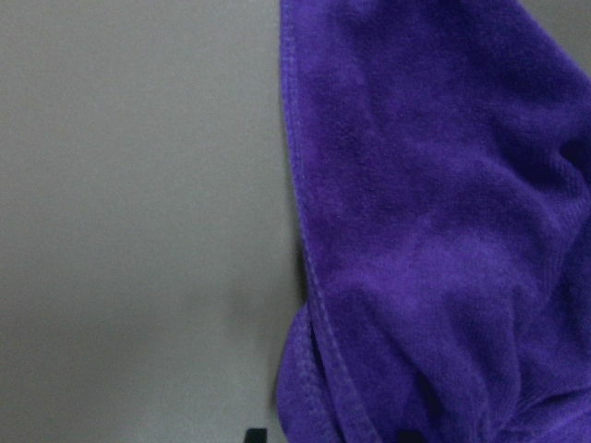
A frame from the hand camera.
Give me the range from the camera to the surface at (364,205). Measure in cm.

The surface at (364,205) sits about 18.6 cm away.

Tell me the distance from the camera to the surface at (104,53). Measure in cm.

I'd estimate 17.2 cm.

What's the depth to the surface at (297,222), in cm?

Around 17.9 cm.

How far away does the surface at (184,376) sit from the point where this was shot, in cm?

Depth: 18.3 cm.

Kindly provide the distance between the surface at (297,222) and the surface at (67,169). Measure in cm.

Roughly 9.6 cm.

The surface at (364,214) is how far from the surface at (107,133), in cm?

Around 11.2 cm.

